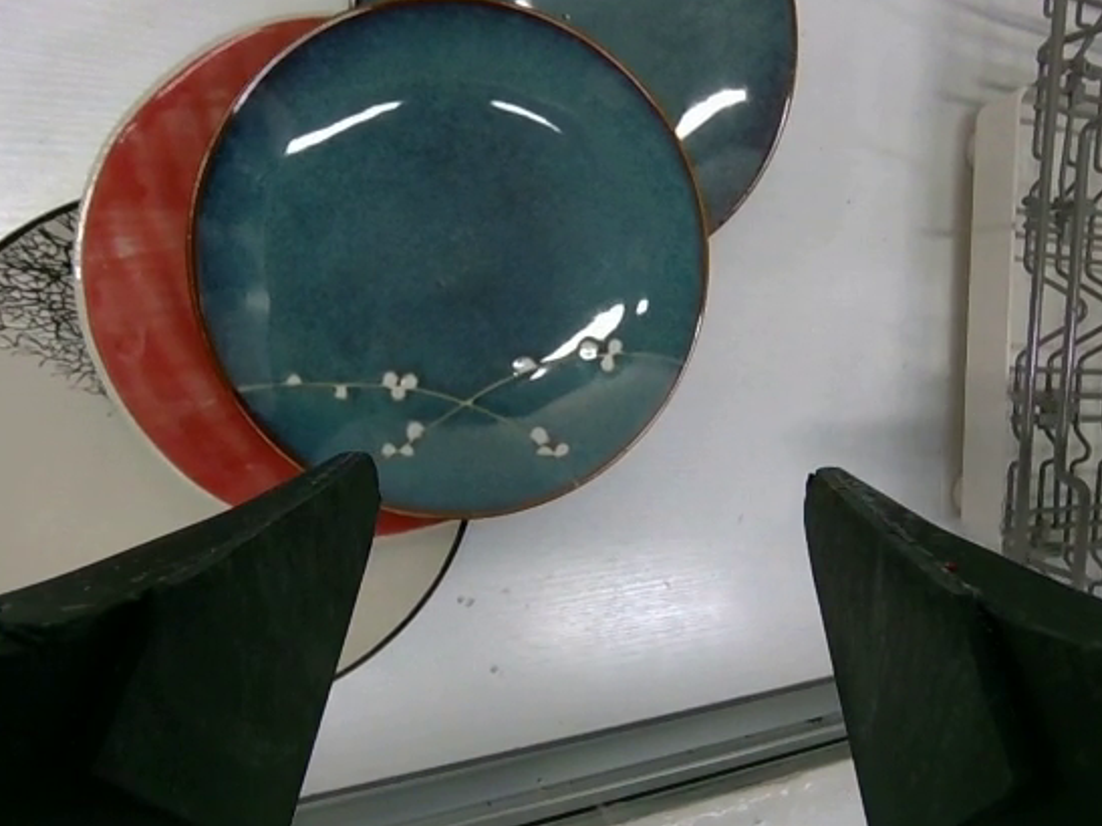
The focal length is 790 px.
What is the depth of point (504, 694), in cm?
40.7
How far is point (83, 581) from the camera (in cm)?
8.6
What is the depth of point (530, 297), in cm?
35.8
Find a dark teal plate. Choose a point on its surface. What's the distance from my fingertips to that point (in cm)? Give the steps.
Where the fingertips would meet: at (586, 476), depth ≈ 14.9 cm
Dark teal plate: at (450, 244), depth ≈ 34.3 cm
Ahead = object depth − fingertip depth = 34.3 − 14.9 = 19.4 cm
Right of the fingertips ≈ -6.7 cm
Down from the fingertips ≈ -7.9 cm
Straight-line distance = √(ahead² + right² + down²) = √(19.4² + (-6.7)² + (-7.9)²) = 22.0 cm
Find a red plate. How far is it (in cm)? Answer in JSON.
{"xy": [156, 361], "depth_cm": 30.4}
